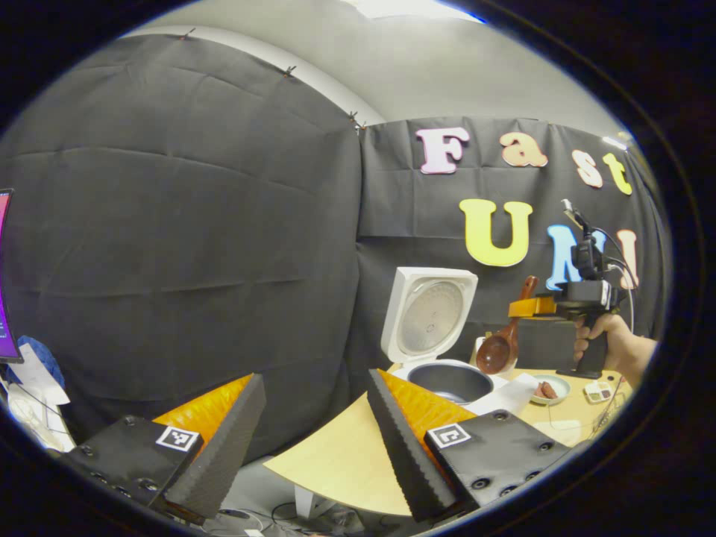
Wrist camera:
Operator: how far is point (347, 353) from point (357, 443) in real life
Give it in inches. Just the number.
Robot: 35
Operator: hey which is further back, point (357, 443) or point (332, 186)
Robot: point (332, 186)
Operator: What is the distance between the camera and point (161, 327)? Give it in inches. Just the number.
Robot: 18
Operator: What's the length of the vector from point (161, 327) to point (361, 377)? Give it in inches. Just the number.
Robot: 43
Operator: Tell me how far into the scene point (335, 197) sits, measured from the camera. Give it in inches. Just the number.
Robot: 46
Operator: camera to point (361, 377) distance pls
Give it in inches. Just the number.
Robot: 49
